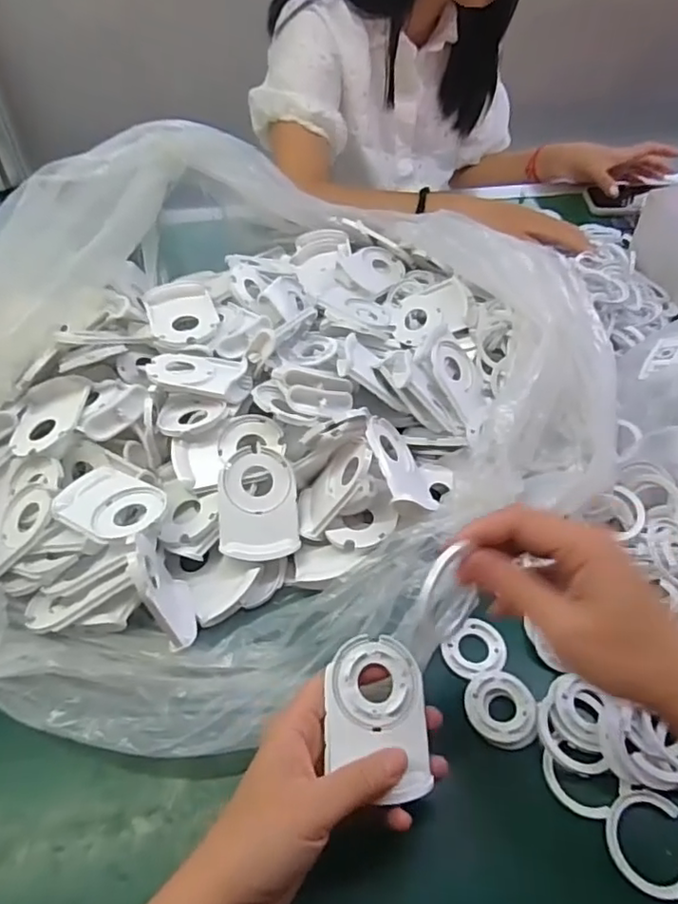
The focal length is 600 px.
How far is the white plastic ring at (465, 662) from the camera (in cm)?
41.7
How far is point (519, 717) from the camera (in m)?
0.385
